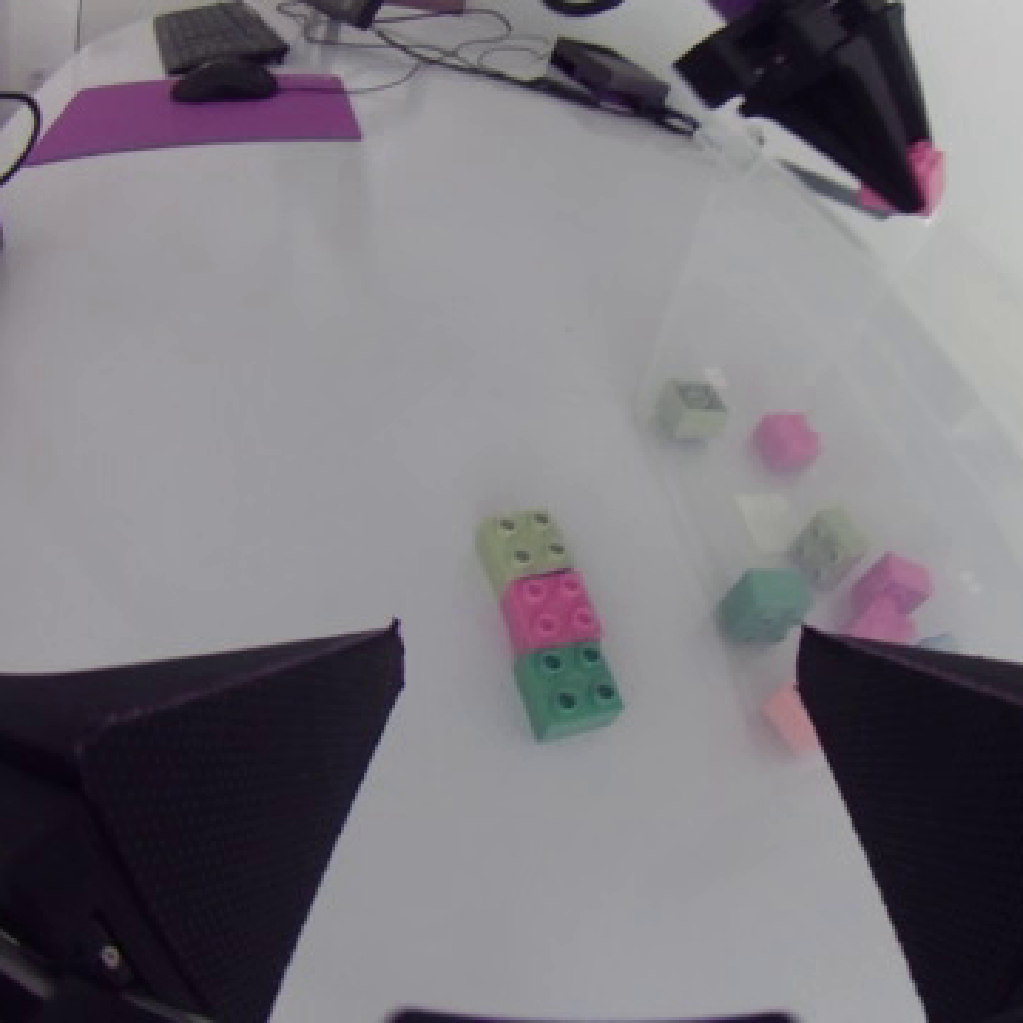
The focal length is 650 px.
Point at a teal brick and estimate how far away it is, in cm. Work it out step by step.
Location: (566, 686)
Endpoints: (525, 701), (612, 676)
Size in pixels = sqrt((612 - 525)^2 + (701 - 676)^2) = 91 px
Real size: about 3.5 cm
Depth = focal length * real size / size in pixels = 650 * 3.5 / 91 = 25.0 cm
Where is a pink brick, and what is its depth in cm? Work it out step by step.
Location: (549, 612)
Endpoints: (506, 618), (590, 602)
Size in pixels = sqrt((590 - 506)^2 + (618 - 602)^2) = 86 px
Real size: about 3.5 cm
Depth = focal length * real size / size in pixels = 650 * 3.5 / 86 = 26.5 cm
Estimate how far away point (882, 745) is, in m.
0.074
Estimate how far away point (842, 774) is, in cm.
8.5
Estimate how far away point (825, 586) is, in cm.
23.0
